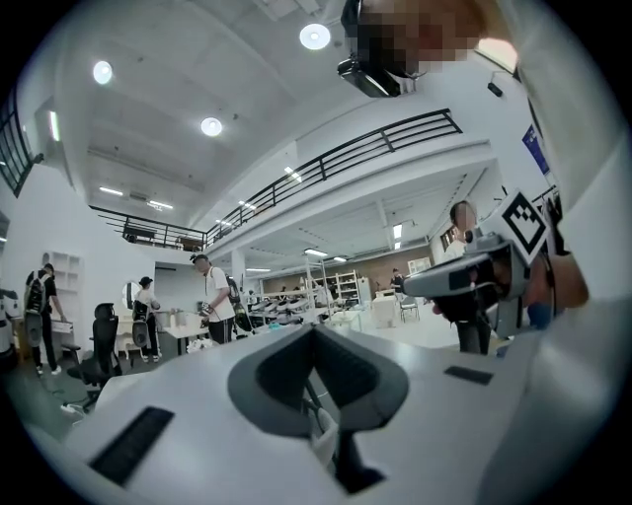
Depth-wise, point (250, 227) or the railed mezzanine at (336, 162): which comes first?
the railed mezzanine at (336, 162)
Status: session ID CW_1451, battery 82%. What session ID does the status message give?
CW_1451
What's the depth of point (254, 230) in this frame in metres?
approx. 3.17 metres
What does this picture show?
It is a fisheye view of a large white room with an upper level, where several people stand or work among desks and equipment, with dark gripper jaws in the foreground.
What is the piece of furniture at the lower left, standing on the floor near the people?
It is a black office chair.
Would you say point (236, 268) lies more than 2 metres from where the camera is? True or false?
true
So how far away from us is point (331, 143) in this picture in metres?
approx. 2.79 metres
